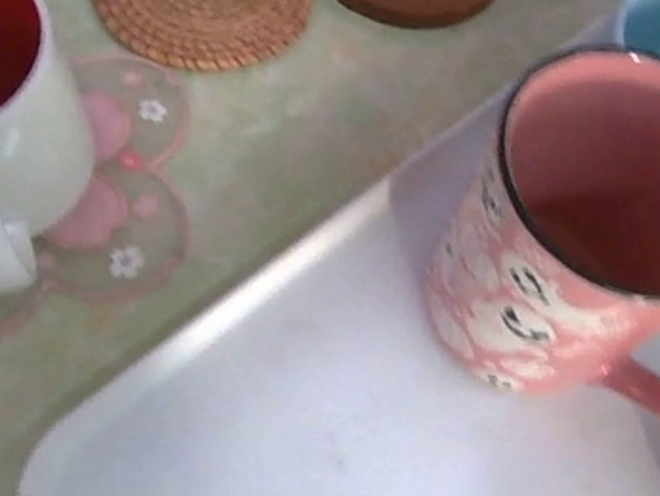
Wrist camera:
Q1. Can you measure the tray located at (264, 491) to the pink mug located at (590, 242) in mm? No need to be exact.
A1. 163 millimetres

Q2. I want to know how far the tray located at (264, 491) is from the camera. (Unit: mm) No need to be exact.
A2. 283 millimetres

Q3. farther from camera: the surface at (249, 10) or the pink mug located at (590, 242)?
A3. the surface at (249, 10)

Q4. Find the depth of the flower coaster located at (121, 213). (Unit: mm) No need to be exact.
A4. 327 millimetres

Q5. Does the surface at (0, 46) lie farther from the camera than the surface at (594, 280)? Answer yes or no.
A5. yes

